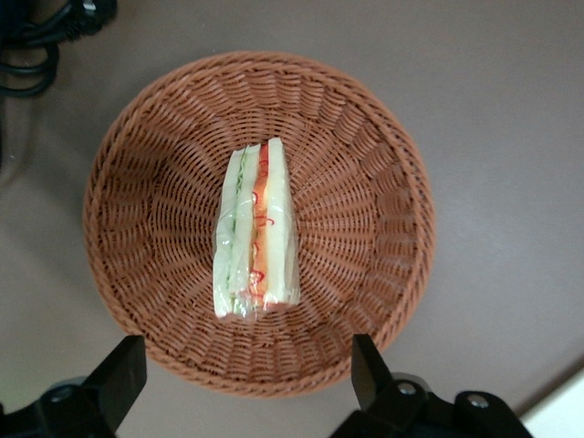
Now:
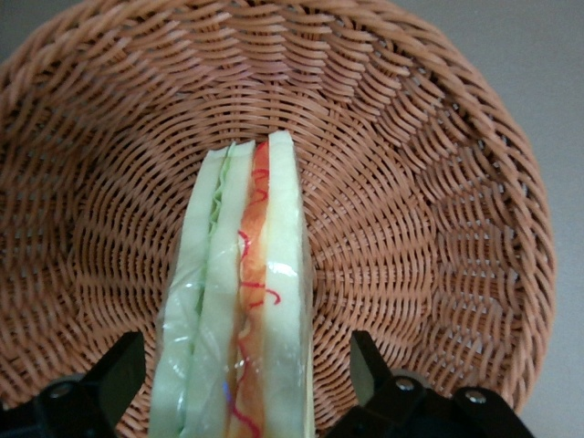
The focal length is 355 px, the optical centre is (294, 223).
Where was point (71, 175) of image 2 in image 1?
[152, 169]
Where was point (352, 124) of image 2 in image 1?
[319, 131]
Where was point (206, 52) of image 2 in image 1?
[231, 94]
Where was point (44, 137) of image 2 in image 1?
[140, 146]
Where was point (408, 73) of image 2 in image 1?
[344, 103]
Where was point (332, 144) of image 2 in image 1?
[307, 144]
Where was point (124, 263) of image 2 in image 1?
[183, 221]
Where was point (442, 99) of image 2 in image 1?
[363, 117]
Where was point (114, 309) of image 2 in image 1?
[177, 251]
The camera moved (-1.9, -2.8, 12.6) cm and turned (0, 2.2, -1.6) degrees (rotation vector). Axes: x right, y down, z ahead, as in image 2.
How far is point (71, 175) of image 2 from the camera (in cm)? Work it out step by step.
Same point in image 1: (152, 169)
Lens distortion: small
With the camera's turn undone = (152, 169) rotated by (0, -2.2, 1.6) degrees = (138, 164)
Shift in x = 138 - 71 = 67 px
Pixels from centre = 138 - 294 = -156 px
Depth = (focal length * move right - pixels from centre * move ahead) / shift = (355 * (-1.9) - (-156) * 12.6) / 67 = (-674.5 - (-1965.6)) / 67 = 1291.1 / 67 = 19.3 cm
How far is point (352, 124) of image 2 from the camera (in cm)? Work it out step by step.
Same point in image 1: (319, 131)
Lens distortion: small
With the camera's turn undone = (319, 131) rotated by (0, -2.2, 1.6) degrees = (308, 132)
Shift in x = 308 - 352 = -44 px
Pixels from centre = 308 - 294 = 14 px
Depth = (focal length * move right - pixels from centre * move ahead) / shift = (355 * (-1.9) - 14 * 12.6) / (-44) = (-674.5 - 176.4) / (-44) = -850.9 / (-44) = 19.3 cm
